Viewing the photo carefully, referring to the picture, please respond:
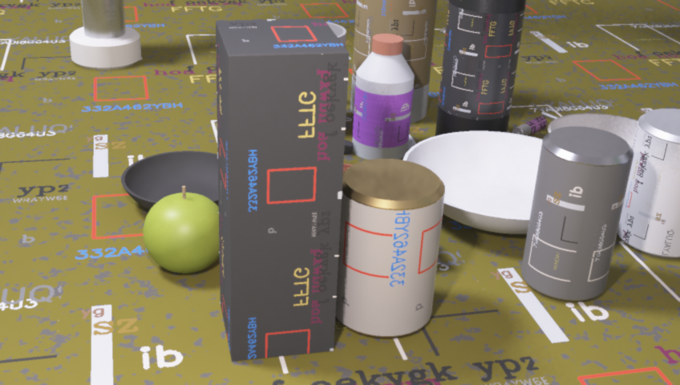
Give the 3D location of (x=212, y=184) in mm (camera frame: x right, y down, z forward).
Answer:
(-118, -7, 821)

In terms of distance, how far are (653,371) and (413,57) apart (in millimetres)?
459

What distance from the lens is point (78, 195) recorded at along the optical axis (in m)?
0.80

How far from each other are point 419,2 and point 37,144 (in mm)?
419

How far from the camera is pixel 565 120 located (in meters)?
0.95

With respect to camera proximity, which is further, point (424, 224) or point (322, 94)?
point (424, 224)

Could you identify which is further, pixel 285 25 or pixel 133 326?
pixel 133 326

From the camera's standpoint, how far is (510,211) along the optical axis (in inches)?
31.65

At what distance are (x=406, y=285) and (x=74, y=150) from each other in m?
0.43

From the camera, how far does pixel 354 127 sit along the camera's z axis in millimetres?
902

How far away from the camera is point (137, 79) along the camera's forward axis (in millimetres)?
1079

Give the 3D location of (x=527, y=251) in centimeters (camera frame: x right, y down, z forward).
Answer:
(14.6, 4.6, 69.1)

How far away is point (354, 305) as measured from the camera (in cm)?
62.0

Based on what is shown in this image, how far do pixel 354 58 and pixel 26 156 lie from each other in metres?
0.36

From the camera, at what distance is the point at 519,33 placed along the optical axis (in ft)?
2.89

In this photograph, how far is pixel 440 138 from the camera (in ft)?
2.83

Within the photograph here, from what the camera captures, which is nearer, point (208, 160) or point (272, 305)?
point (272, 305)
